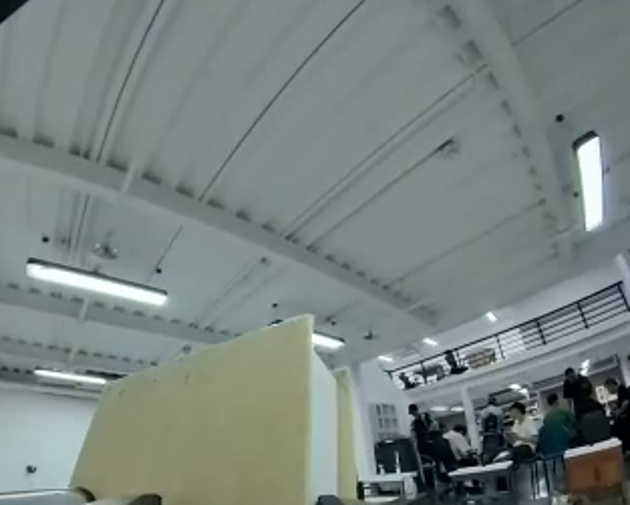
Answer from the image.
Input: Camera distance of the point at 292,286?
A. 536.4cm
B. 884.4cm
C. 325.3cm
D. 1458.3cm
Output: C
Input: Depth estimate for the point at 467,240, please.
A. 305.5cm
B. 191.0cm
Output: A
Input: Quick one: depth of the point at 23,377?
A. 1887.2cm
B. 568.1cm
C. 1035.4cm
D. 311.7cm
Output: D
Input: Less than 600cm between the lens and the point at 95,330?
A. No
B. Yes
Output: B
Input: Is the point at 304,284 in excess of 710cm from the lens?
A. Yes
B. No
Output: B
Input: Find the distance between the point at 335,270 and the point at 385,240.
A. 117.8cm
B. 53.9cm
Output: B
